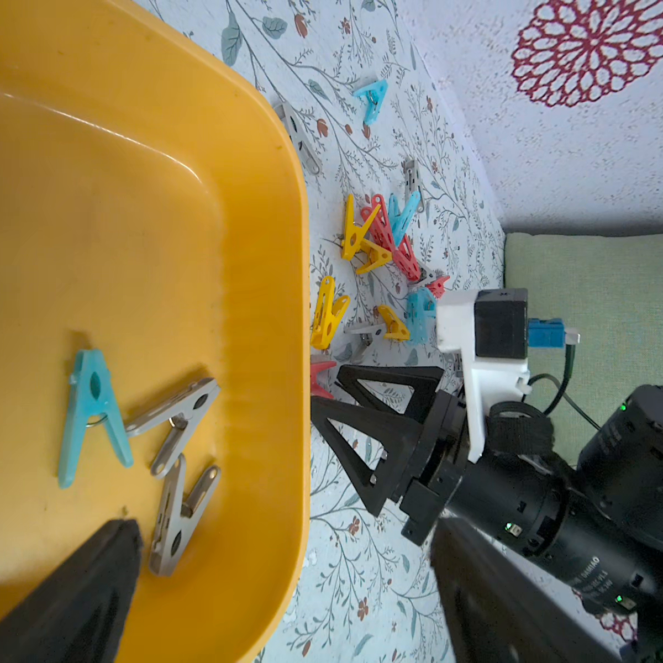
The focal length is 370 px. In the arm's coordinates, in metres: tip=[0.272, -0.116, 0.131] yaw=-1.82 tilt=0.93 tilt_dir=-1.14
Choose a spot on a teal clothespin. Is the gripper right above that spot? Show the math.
Teal clothespin: pixel (94, 401)
Where the gripper would land: (117, 454)
Gap right in the image ~ -0.012 m
Gap up in the image ~ 0.025 m
Image right, in the arm's axes = (cos(yaw), sin(yaw)) = (cos(-1.82), sin(-1.82)) = (-0.247, -0.969)
Image up, in the arm's axes = (-sin(yaw), cos(yaw)) = (0.969, -0.247)
Move = gap right * image right + gap up * image up = -0.012 * (-0.247, -0.969) + 0.025 * (0.969, -0.247) = (0.027, 0.005) m
Target = tip + move = (0.272, -0.116) + (0.027, 0.005) = (0.299, -0.111) m
Distance to move = sqrt(0.027**2 + 0.005**2) = 0.027 m
Lined up (within 0.02 m)? 0.027 >= 0.02, so no
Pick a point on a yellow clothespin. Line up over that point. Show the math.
Yellow clothespin: pixel (330, 309)
Where the gripper would land: (117, 454)
Gap right in the image ~ 0.165 m
Gap up in the image ~ 0.077 m
Image right, in the arm's axes = (cos(yaw), sin(yaw)) = (cos(-1.82), sin(-1.82)) = (-0.247, -0.969)
Image up, in the arm's axes = (-sin(yaw), cos(yaw)) = (0.969, -0.247)
Move = gap right * image right + gap up * image up = 0.165 * (-0.247, -0.969) + 0.077 * (0.969, -0.247) = (0.034, -0.179) m
Target = tip + move = (0.272, -0.116) + (0.034, -0.179) = (0.306, -0.295) m
Distance to move = sqrt(0.034**2 + (-0.179)**2) = 0.182 m
Already lined up (within 0.02 m)? 0.182 >= 0.02, so no
